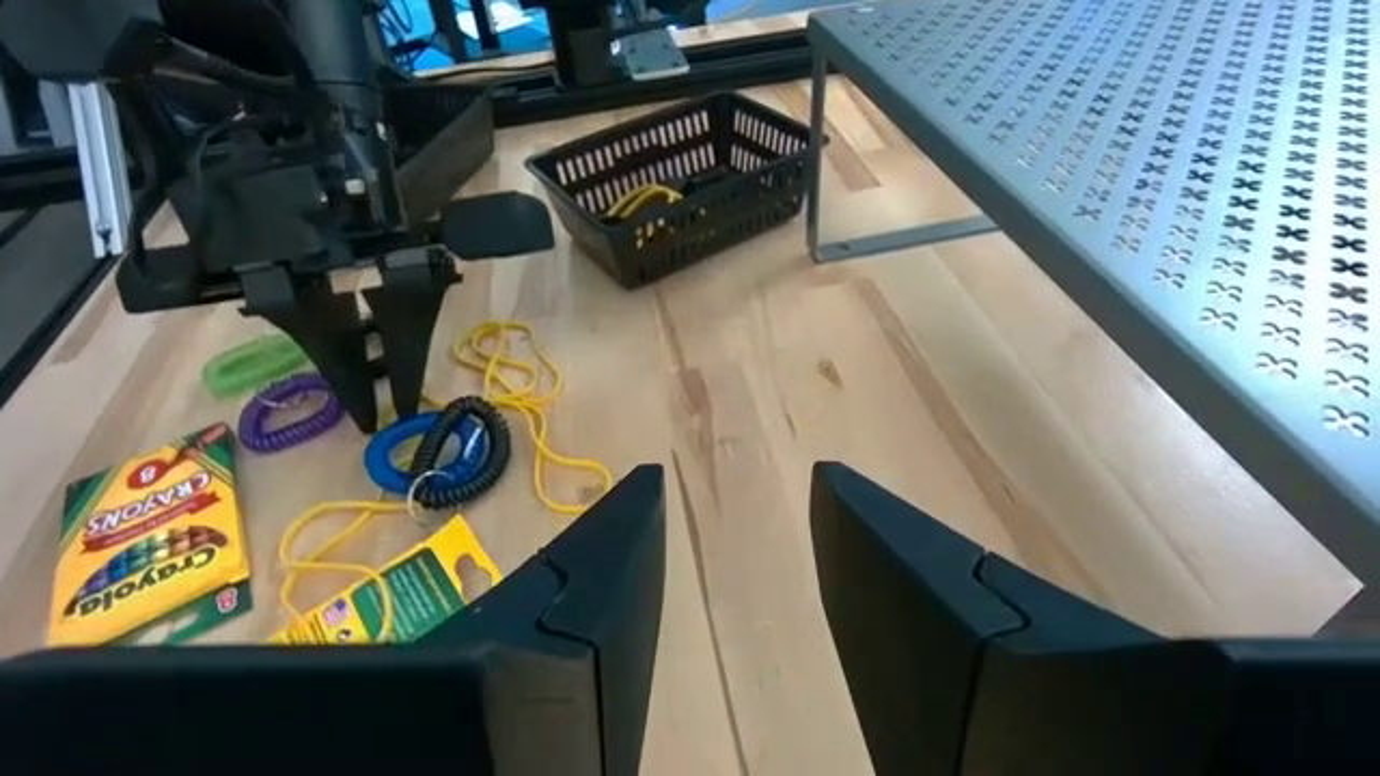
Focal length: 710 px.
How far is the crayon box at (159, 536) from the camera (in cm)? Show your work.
Real size: about 7.8 cm
Edge pixels: (61, 548), (243, 527)
Size in pixels = sqrt((243 - 61)^2 + (548 - 527)^2) = 183 px
Depth = focal length * real size / size in pixels = 710 * 7.8 / 183 = 30.3 cm
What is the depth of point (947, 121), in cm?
23.3
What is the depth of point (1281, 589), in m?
0.244
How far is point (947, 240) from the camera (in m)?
0.418
